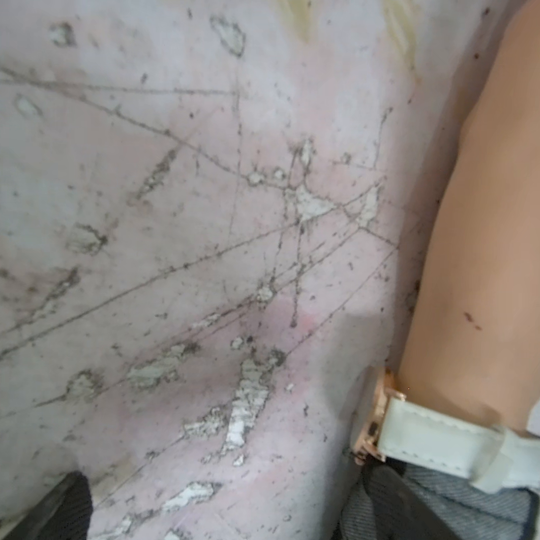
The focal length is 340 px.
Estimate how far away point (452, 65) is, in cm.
12.3
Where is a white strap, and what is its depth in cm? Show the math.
Position in the image: (489, 456)
Endpoints: (461, 477), (476, 425)
Apparent size = √((476 − 461)² + (477 − 425)²) = 54 px
True size ≈ 1.7 cm
Depth = focal length × true size / apparent size = 340 × 1.7 / 54 = 10.7 cm
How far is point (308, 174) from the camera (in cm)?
10.8
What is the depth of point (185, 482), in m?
0.111
